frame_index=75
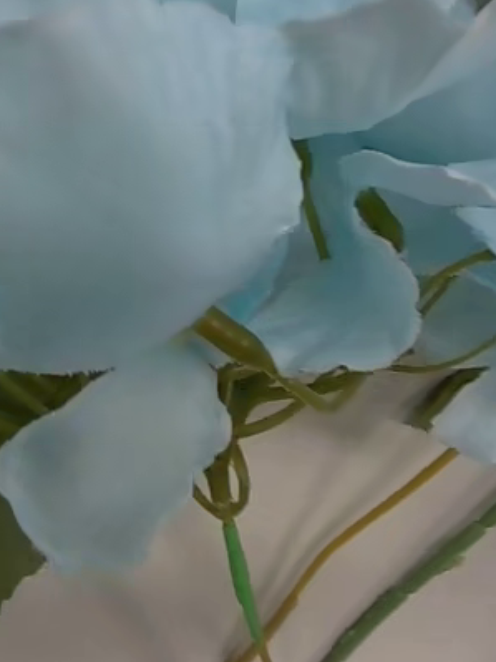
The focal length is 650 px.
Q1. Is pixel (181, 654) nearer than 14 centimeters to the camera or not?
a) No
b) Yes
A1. a

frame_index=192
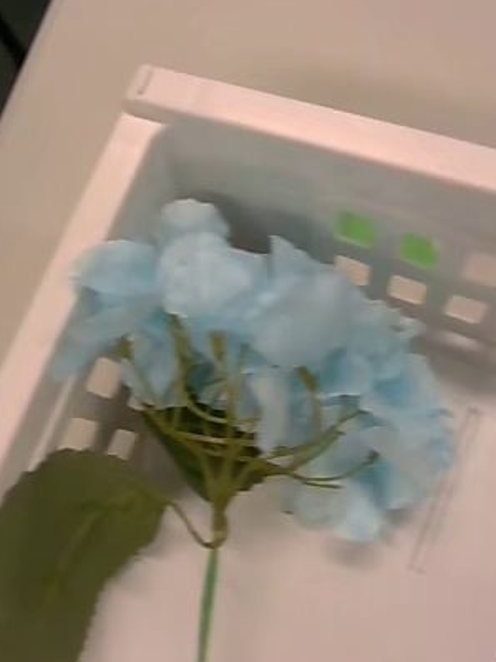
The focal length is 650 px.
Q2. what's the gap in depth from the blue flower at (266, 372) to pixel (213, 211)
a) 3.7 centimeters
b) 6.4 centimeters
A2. a

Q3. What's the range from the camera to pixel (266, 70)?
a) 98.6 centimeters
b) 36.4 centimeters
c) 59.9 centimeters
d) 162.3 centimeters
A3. b

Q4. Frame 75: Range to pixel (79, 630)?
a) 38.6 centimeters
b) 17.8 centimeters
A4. b

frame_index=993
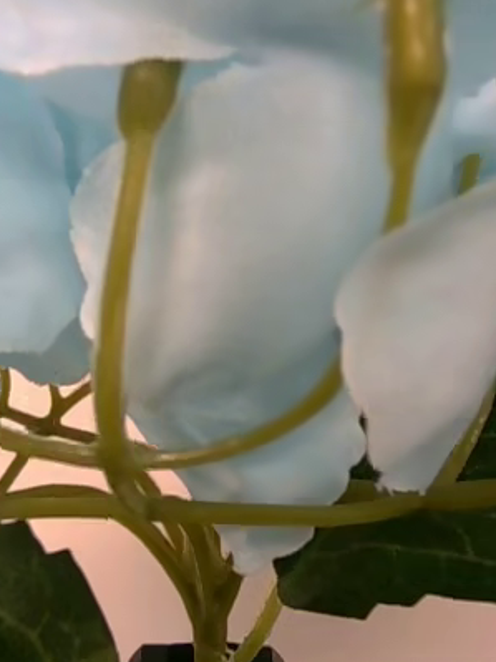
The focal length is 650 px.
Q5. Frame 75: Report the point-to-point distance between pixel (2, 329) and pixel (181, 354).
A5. 2.5 centimeters.

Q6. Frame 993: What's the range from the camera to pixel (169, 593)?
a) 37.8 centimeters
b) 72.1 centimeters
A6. a

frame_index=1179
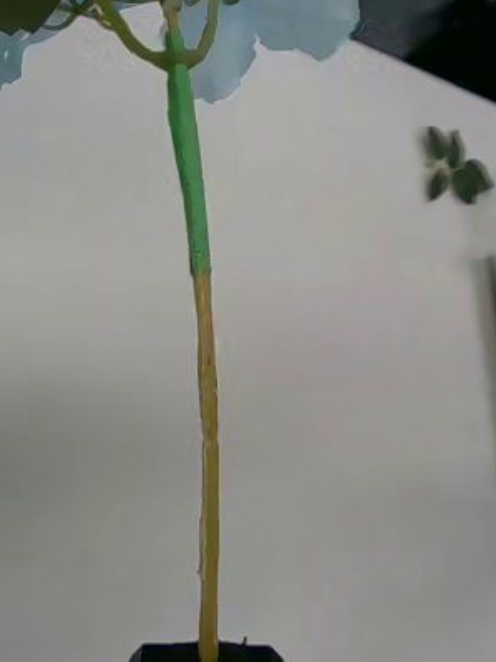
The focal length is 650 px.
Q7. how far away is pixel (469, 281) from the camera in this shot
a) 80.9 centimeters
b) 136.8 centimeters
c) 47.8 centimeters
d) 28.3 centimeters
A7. a

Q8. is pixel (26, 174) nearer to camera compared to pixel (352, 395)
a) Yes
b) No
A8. a

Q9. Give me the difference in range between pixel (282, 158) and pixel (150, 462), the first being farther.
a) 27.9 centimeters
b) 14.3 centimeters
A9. b

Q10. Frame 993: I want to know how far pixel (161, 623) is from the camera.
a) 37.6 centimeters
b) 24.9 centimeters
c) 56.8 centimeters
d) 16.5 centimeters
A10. a

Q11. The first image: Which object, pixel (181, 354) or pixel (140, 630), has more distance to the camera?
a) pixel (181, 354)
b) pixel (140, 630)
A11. b

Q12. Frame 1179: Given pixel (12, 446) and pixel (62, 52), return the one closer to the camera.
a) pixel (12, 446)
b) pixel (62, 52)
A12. a

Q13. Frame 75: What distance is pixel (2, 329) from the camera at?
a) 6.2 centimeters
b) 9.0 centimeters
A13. a

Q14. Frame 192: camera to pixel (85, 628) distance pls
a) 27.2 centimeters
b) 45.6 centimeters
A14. a

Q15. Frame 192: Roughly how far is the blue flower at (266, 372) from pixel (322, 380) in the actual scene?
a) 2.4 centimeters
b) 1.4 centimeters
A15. a

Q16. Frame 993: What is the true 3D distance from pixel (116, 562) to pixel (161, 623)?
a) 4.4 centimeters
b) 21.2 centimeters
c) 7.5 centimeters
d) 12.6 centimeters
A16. a

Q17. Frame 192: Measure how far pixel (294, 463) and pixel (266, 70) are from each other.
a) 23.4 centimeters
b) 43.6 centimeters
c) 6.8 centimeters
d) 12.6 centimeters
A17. a

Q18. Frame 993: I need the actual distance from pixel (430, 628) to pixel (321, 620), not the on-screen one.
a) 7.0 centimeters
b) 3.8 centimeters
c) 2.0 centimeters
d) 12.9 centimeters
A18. a

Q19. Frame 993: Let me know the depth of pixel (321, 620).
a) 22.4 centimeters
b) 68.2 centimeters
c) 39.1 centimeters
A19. c

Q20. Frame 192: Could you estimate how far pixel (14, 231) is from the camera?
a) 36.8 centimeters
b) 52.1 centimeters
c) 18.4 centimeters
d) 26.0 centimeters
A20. a

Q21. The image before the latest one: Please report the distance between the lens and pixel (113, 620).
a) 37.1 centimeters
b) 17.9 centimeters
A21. a

